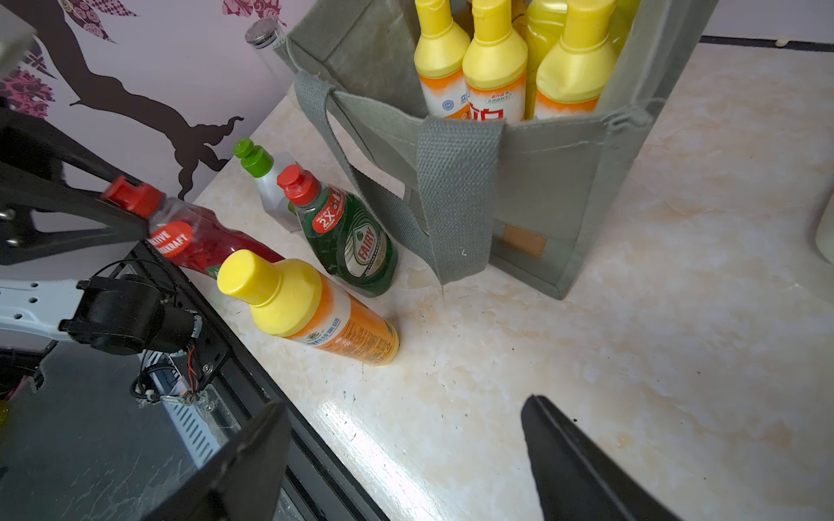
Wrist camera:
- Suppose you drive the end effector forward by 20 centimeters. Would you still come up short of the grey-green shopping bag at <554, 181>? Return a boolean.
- False
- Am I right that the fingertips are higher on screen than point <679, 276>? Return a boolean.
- False
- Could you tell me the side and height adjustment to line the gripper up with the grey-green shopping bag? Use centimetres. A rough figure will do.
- Right by 9 centimeters / up by 5 centimeters
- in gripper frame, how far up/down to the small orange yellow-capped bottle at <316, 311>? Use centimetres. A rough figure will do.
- Down by 4 centimeters
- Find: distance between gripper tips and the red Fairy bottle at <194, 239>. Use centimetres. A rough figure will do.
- 23 centimeters
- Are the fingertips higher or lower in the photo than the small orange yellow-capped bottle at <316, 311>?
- Lower
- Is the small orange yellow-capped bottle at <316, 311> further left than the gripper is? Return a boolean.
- True
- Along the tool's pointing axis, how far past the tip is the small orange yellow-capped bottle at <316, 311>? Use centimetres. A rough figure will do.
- 11 centimeters
